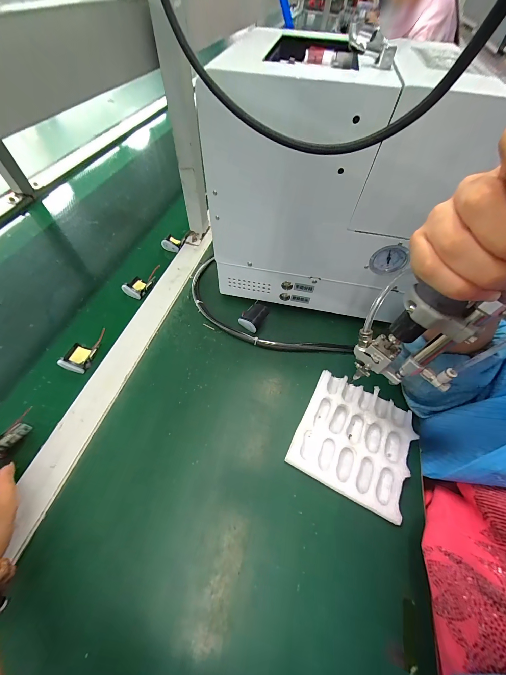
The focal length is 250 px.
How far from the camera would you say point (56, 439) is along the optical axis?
307 mm

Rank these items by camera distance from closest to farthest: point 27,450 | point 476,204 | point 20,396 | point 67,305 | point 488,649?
point 476,204
point 488,649
point 27,450
point 20,396
point 67,305

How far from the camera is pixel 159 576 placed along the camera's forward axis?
244mm

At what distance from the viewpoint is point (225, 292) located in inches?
16.96

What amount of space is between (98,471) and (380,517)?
0.321 meters

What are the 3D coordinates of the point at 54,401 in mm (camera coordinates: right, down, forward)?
(-273, 88, 343)

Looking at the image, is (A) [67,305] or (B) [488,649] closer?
(B) [488,649]

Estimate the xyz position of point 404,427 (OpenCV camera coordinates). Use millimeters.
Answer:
(189, 113, 312)

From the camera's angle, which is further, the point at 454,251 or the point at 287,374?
the point at 287,374

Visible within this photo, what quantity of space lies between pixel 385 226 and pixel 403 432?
24.6cm

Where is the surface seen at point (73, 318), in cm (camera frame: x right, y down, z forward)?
(-30.6, -3.2, 42.4)

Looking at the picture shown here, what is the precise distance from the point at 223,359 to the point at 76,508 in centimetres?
23.7

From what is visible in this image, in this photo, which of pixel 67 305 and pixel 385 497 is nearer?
pixel 385 497

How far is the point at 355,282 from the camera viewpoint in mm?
354

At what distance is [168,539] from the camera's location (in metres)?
0.260

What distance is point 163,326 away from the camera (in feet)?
1.335

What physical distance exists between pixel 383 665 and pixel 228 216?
0.468 metres

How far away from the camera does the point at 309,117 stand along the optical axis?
0.216 metres

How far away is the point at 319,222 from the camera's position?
0.286 m

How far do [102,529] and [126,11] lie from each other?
0.598m

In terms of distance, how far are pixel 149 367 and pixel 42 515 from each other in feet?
0.627

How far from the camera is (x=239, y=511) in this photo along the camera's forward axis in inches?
10.86

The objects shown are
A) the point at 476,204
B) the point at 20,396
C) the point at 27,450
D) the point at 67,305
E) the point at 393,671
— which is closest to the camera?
the point at 476,204
